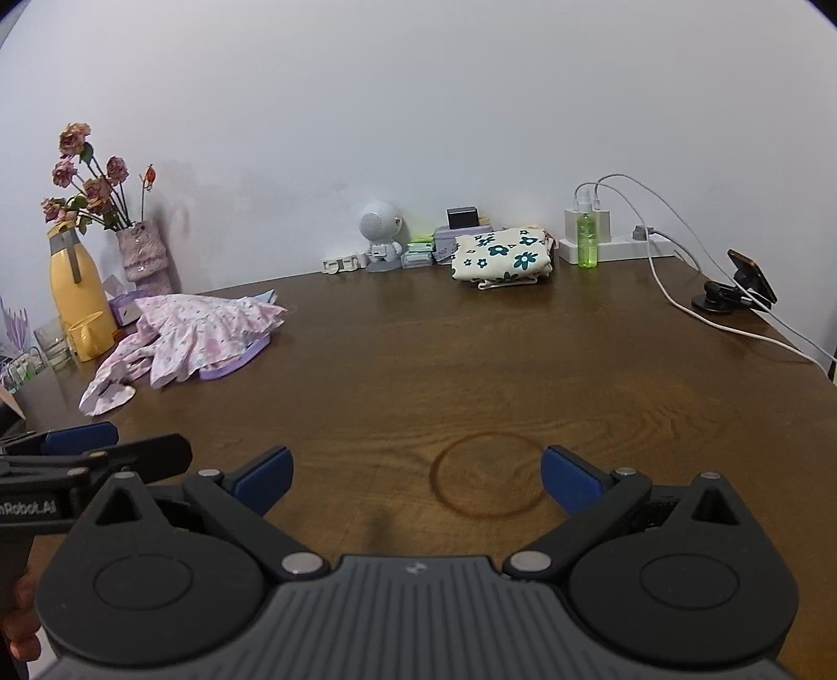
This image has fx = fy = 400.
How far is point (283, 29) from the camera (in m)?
0.58
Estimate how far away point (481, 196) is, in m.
0.69
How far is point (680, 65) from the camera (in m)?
0.46
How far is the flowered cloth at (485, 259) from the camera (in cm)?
54.9
